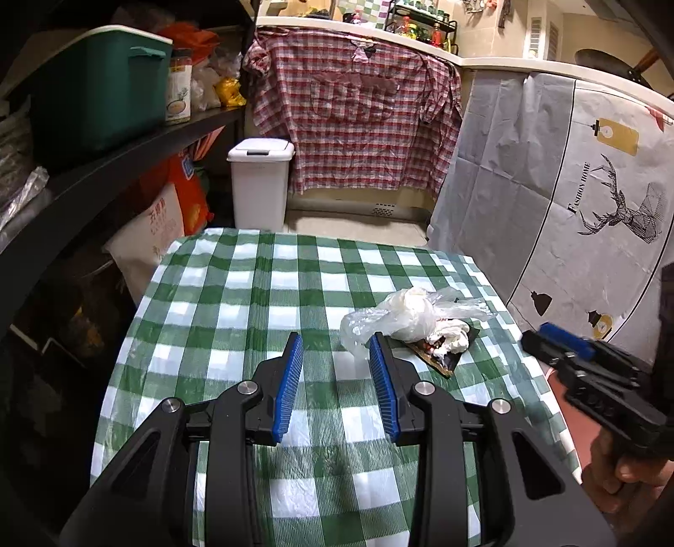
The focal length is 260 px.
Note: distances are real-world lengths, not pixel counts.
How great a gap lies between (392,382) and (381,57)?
40.41 inches

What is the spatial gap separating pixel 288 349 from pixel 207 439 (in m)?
0.051

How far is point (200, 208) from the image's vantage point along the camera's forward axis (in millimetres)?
620

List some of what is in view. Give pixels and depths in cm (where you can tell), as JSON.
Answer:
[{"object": "white tissue wad", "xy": [453, 338], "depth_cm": 23.8}, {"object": "white lidded bin", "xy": [259, 180], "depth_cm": 71.8}, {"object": "green checked tablecloth", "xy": [261, 303], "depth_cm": 27.0}, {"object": "crumpled clear plastic bag", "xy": [404, 316]}]

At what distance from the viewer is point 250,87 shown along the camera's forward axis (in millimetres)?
697

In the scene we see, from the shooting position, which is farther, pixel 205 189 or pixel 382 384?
pixel 205 189

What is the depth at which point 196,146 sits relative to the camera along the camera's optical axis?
0.516 metres

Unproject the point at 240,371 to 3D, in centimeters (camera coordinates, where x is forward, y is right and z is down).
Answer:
(20.3, -8.4, 8.5)

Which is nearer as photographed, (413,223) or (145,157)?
(145,157)

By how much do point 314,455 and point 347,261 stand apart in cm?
24.8

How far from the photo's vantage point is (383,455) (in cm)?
16.3

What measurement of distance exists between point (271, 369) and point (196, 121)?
49.5cm

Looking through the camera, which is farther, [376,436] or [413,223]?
[413,223]

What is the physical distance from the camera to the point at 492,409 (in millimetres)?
61

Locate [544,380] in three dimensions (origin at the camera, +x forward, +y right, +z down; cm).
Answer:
(22.8, 26.2, 13.4)

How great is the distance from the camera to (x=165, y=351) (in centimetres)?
19.9

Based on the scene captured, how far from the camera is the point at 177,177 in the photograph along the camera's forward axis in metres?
0.482

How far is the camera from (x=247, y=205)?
2.519 feet
